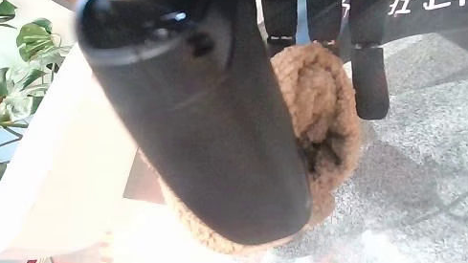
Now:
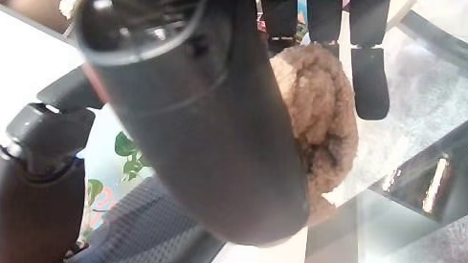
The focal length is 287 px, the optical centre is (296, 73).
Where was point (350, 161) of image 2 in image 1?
moved
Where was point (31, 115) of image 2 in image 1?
out of view
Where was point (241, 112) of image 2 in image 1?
on the gripper
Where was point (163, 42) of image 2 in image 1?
moved
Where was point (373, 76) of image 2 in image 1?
moved
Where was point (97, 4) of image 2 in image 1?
on the gripper
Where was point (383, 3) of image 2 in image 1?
on the gripper
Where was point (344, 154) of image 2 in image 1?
moved
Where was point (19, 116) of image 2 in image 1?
out of view
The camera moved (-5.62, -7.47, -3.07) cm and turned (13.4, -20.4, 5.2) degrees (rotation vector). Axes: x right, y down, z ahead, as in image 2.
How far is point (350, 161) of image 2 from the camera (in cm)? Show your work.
Match in image 1: it moved, so can't triangulate
Depth by eye ≈ 9.6 cm
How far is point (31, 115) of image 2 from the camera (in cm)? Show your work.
Match in image 1: out of view, so can't triangulate
Depth by eye ≈ 14.3 cm
